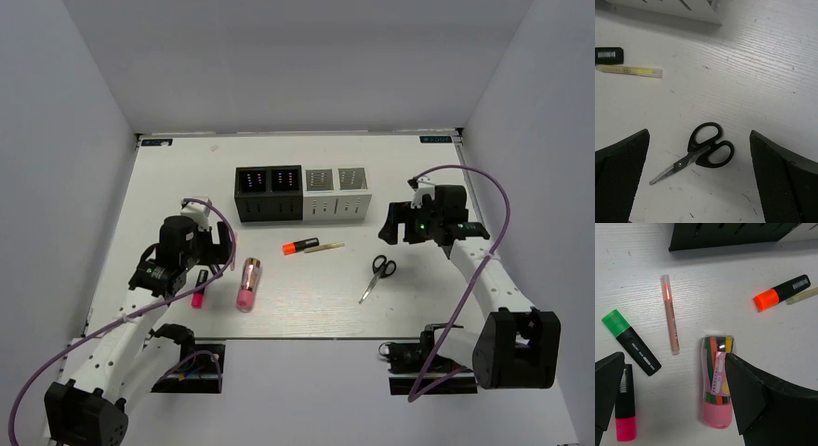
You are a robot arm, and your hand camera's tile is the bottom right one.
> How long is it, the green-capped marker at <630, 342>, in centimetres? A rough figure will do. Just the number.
10
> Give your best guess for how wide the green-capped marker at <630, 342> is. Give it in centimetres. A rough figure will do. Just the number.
3
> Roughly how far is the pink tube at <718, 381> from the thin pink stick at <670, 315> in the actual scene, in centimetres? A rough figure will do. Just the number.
12
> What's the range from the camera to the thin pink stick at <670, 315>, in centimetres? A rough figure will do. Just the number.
27
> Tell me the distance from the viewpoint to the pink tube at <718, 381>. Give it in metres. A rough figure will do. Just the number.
0.25
